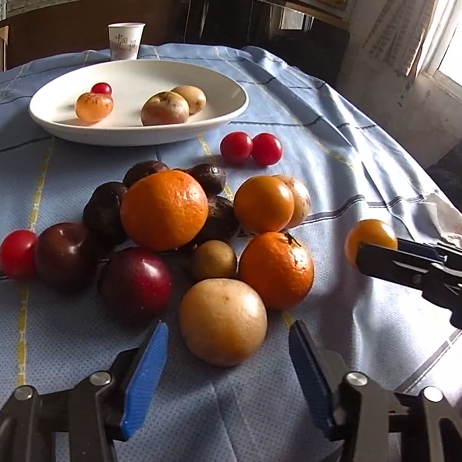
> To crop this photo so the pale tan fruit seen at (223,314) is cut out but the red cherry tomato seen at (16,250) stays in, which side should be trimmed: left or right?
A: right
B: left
A
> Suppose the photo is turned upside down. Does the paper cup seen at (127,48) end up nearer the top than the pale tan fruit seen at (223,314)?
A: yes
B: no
B
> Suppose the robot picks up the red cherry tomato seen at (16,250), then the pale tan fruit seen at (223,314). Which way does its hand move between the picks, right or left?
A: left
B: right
B
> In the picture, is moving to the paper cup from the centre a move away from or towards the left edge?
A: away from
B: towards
B
